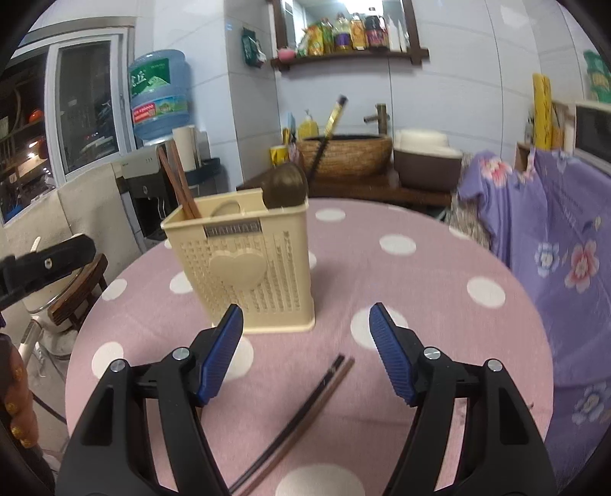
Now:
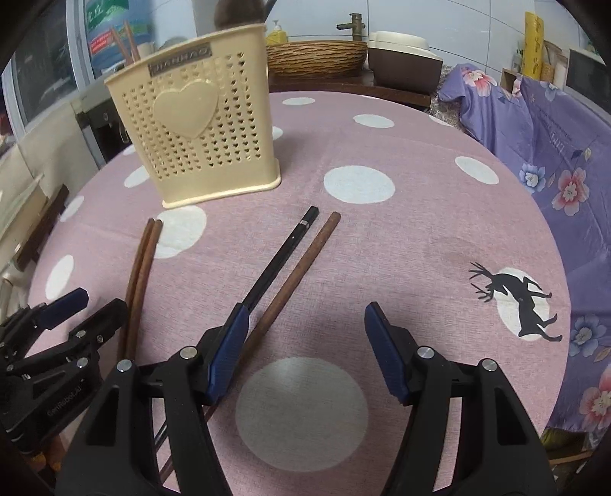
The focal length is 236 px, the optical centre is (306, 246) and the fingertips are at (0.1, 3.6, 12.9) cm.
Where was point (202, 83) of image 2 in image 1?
[253, 254]
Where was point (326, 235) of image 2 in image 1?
[350, 375]
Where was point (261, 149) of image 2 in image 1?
[300, 302]
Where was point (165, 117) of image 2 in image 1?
[220, 272]
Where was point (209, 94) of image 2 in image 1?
[259, 263]
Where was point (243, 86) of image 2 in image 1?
[288, 258]
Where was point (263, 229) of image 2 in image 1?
[301, 370]
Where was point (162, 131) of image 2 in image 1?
[217, 279]
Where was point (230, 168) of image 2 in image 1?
[274, 314]
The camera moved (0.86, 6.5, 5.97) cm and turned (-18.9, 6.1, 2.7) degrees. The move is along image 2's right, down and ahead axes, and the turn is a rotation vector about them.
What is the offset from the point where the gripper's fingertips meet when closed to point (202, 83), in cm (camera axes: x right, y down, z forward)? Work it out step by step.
In image 1: (253, 254)
Lens distortion: too large to triangulate
Estimated depth ~ 13.2 cm
Right of the camera ~ -7.8 cm
Down from the camera ~ -12.2 cm
Offset = (right, down, depth) - fingertips = (-7.8, -12.2, 13.2) - (0.1, 3.6, 12.9) = (-7.9, -15.8, 0.3) cm
Would the fingertips close on that exact spot? no
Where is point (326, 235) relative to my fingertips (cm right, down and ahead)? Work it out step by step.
In image 1: (350, 375)
Lens distortion: too large to triangulate
Estimated depth ~ 17.8 cm
Right of the camera = (x - centre x) * depth / focal length = (326 - 306) * 17.8 / 236 = 1.5 cm
Down from the camera = (y - centre y) * depth / focal length = (235 - 246) * 17.8 / 236 = -0.8 cm
Offset = (right, down, depth) - fingertips = (1.5, -0.8, 17.8) - (0.1, 3.6, 12.9) = (1.4, -4.4, 4.9) cm
Would the fingertips close on that exact spot? no
